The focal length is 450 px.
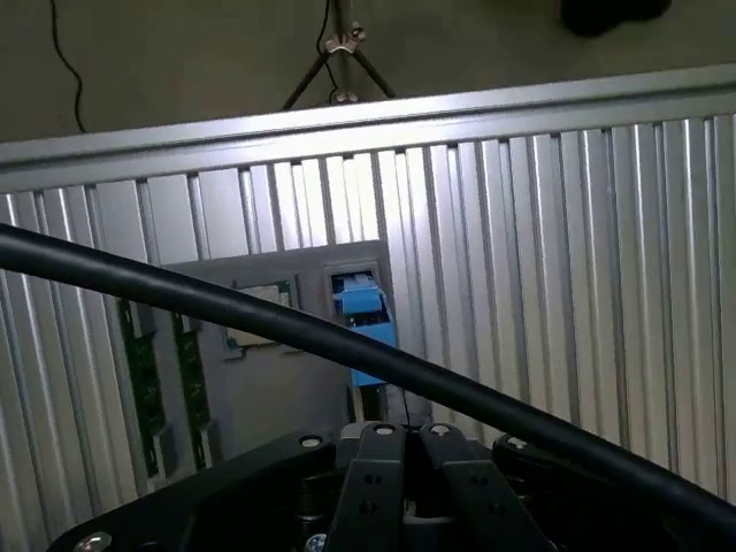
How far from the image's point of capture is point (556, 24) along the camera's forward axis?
1.171 m

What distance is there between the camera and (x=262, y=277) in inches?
13.30

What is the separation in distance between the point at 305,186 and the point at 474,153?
132 mm

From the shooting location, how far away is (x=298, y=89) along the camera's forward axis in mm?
940

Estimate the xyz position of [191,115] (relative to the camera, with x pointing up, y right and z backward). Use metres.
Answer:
(0.425, -0.453, -1.156)

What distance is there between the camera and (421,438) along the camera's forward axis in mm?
111

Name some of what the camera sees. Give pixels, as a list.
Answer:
- black cable (345, 340)

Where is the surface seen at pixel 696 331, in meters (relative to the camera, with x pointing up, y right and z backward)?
(-0.041, 0.266, -0.362)

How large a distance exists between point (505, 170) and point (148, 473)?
13.83 inches

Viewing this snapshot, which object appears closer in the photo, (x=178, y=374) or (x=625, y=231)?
(x=178, y=374)

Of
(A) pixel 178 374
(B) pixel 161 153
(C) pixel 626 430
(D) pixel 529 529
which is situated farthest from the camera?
(C) pixel 626 430

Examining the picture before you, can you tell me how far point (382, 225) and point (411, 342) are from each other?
0.093m

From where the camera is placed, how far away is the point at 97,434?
14.17 inches

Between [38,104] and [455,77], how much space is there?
107.7 cm

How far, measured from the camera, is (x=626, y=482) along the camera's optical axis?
86mm

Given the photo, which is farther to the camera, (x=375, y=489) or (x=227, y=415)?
(x=227, y=415)

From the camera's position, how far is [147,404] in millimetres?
332

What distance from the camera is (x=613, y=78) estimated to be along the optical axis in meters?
0.344
